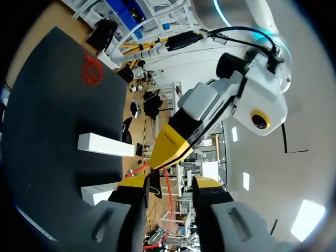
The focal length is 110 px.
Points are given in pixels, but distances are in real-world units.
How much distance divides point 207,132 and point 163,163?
0.07 m

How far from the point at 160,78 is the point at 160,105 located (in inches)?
55.43

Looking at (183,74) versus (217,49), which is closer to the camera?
(217,49)

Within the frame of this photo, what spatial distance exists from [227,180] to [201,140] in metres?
6.35

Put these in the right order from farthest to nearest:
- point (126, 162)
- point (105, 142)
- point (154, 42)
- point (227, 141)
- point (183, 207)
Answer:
point (227, 141), point (183, 207), point (126, 162), point (154, 42), point (105, 142)

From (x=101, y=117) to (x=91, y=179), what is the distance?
0.32m

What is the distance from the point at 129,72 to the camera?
5.019 feet

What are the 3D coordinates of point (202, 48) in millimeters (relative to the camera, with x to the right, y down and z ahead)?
(687, -1771, 1913)

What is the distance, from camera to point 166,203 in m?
2.89

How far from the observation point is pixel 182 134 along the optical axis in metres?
0.10

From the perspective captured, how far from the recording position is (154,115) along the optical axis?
2075mm

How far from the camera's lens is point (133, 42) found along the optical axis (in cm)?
125.8

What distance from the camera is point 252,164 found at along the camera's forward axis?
2.40m

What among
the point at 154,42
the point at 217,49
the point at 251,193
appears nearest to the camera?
the point at 154,42

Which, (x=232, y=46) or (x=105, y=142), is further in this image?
(x=232, y=46)

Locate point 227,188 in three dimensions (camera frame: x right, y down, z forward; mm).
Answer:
(2749, 2888, 4225)

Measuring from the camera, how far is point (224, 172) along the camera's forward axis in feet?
17.29

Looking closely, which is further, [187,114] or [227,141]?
[227,141]

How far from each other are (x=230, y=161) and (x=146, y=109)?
5091 mm

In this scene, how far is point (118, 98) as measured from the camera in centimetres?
61.6

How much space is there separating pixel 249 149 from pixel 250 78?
3.52m

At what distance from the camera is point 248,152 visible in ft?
9.16

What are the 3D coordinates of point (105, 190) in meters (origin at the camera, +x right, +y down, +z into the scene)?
(-0.263, 0.251, 0.338)
